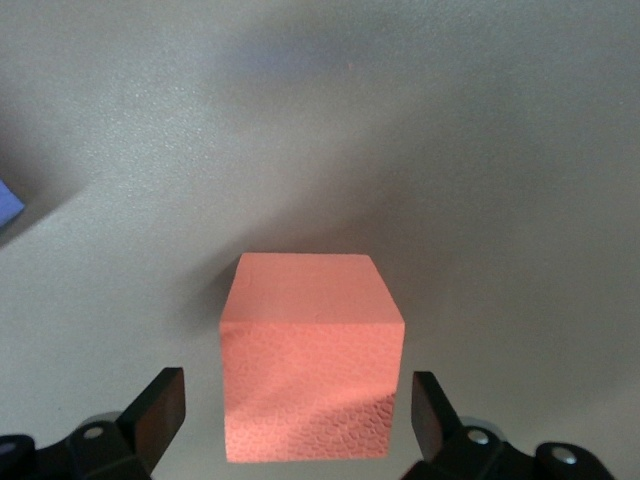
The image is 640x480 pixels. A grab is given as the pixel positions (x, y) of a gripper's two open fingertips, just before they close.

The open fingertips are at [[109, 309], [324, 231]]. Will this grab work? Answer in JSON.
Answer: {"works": false, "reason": "slips"}

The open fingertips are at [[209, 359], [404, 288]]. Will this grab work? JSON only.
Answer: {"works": true}

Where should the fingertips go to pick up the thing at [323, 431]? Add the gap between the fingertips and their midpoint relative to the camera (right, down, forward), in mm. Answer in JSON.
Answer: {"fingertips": [[205, 389], [409, 306]], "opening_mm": 90, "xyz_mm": [-7, 42, 156]}

